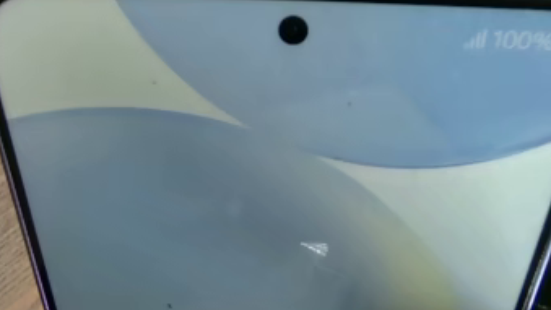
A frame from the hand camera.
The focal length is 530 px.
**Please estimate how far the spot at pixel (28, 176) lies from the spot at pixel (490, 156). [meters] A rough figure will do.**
About 0.06 m apart.

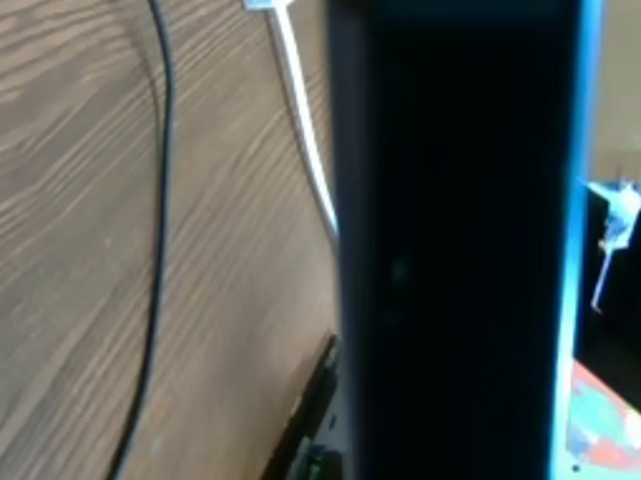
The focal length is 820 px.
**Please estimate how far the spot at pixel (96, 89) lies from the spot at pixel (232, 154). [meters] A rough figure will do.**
About 0.14 m apart.

